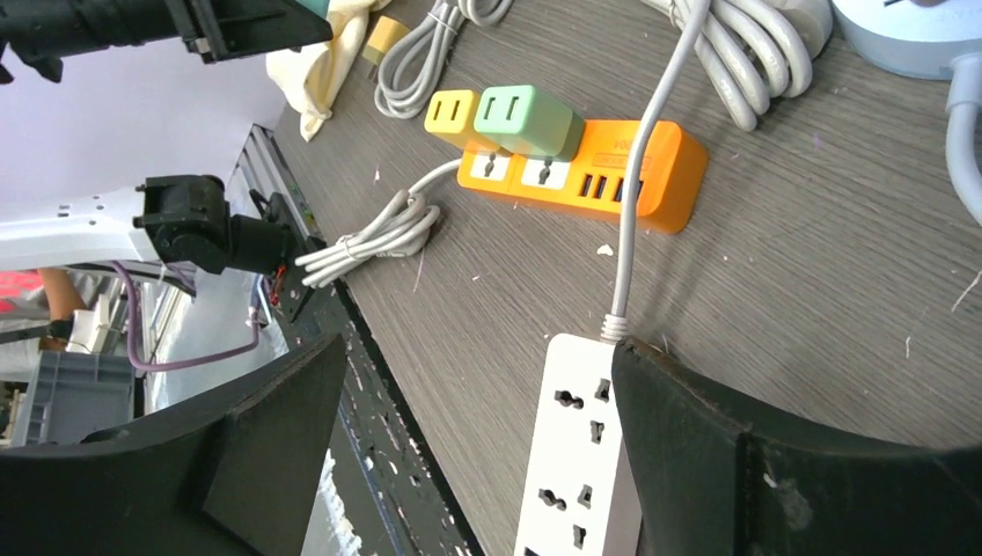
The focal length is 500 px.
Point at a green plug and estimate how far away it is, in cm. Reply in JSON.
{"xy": [526, 121], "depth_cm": 24.6}
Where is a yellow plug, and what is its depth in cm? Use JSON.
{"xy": [452, 112], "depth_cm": 29.1}
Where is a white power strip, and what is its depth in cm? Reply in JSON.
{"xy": [581, 491], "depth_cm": 23.1}
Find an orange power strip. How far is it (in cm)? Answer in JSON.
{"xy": [578, 185], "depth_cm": 27.0}
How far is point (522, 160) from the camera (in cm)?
30.4
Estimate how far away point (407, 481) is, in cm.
37.5
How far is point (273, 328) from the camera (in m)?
0.594
